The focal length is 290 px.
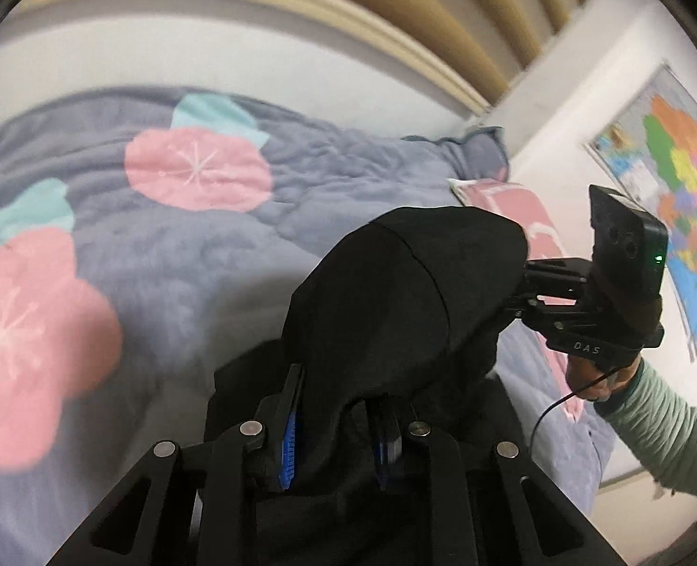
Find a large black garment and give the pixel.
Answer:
[406,295]

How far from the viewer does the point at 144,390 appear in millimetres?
177

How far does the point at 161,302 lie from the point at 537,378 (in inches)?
25.64

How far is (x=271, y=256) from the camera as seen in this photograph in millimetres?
325

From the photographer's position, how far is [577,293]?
184 mm

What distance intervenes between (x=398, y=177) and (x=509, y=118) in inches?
20.55

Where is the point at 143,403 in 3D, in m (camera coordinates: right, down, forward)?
(-0.158, 0.092, 0.171)

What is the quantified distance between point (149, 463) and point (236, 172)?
38.1 centimetres

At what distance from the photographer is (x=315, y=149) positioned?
0.471 metres

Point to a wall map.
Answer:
(675,201)

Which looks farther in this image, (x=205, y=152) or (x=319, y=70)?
(x=319, y=70)

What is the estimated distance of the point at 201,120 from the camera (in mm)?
357

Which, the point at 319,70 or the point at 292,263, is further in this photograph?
the point at 319,70

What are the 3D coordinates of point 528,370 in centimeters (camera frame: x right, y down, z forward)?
(36.9, 17.3, 49.5)

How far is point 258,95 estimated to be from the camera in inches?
17.42

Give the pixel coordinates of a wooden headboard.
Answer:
(415, 36)

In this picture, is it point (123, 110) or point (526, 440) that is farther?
point (526, 440)

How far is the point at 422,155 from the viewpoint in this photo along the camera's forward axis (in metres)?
0.694

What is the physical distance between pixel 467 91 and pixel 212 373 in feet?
2.817

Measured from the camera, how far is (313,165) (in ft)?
1.495

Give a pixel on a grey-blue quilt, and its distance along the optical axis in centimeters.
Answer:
(166, 267), 23.8 centimeters
